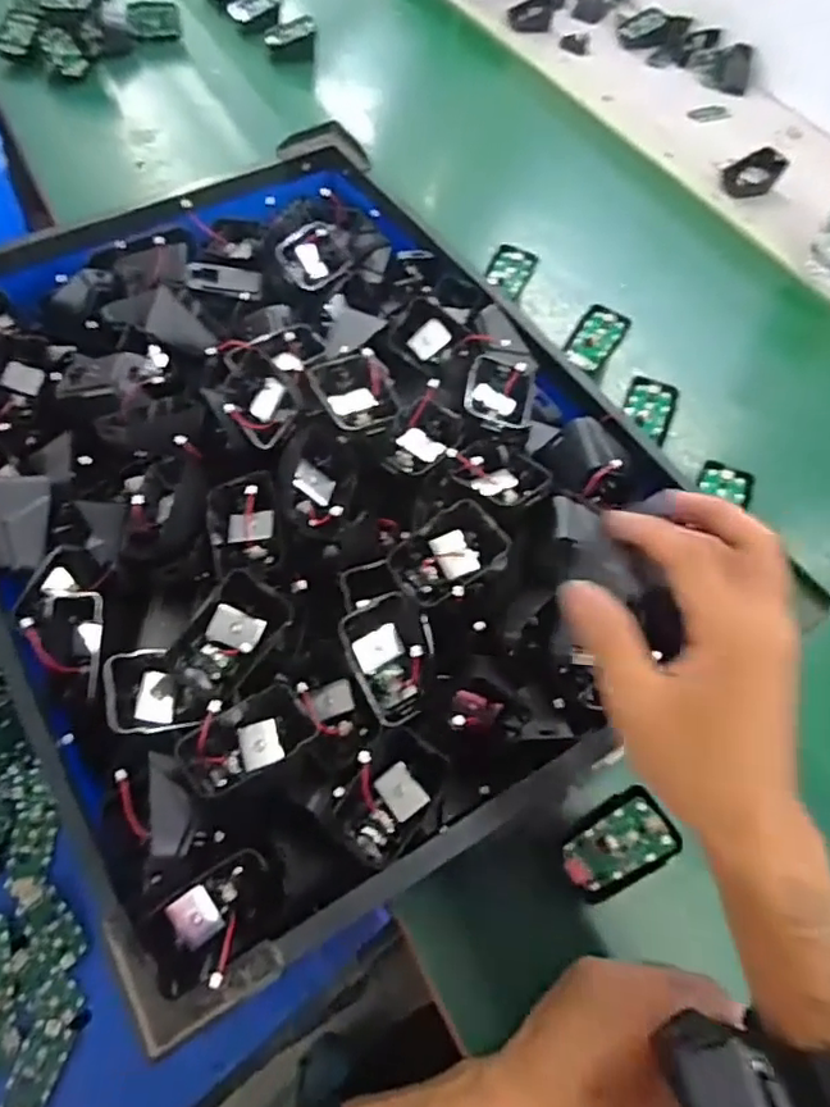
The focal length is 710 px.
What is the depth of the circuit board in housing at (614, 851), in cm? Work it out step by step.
Opposite edges: (567, 880), (666, 813)
True span ≈ 7.0 cm
Span in the image = sqrt((666 - 567)^2 + (880 - 813)^2) = 120 px
Depth = focal length * true span / span in the image = 710 * 7.0 / 120 = 41.4 cm
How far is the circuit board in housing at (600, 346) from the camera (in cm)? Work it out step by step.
Opposite edges: (614, 310), (577, 367)
True span ≈ 6.4 cm
Span in the image = sqrt((614 - 577)^2 + (367 - 310)^2) = 68 px
Depth = focal length * true span / span in the image = 710 * 6.4 / 68 = 66.8 cm
